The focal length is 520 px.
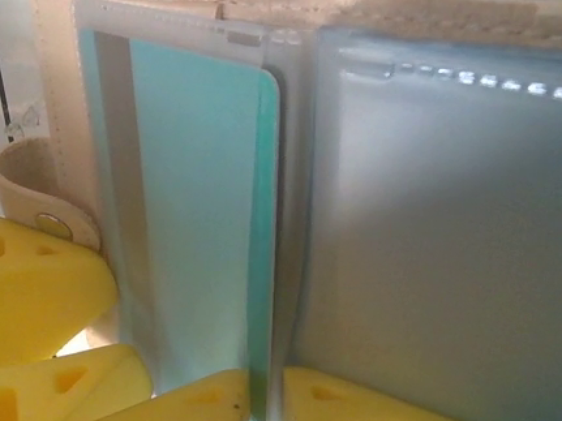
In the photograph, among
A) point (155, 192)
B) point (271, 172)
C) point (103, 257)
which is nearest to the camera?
point (271, 172)

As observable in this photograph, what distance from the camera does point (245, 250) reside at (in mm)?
90

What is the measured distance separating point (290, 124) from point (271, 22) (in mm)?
15

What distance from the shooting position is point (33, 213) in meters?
0.124

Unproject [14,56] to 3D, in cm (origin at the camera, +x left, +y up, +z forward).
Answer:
(7.1, 4.1, 13.3)

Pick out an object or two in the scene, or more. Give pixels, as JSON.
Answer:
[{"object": "empty clear sleeve", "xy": [477, 278]}]

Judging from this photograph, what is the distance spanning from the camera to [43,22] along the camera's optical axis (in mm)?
116

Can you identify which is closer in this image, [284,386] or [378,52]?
[378,52]

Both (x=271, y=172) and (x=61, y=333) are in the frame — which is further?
(x=61, y=333)

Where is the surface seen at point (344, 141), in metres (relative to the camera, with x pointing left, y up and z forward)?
(-0.009, 0.009, 0.070)

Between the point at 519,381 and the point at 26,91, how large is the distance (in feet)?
0.434

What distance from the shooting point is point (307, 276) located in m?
0.084

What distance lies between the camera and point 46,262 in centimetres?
11.5

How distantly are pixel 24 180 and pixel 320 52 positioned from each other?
0.315ft

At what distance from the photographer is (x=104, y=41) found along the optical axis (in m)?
0.102

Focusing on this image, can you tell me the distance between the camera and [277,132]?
7.7 centimetres

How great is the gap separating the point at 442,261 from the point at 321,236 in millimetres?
20

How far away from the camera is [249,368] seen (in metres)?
0.095
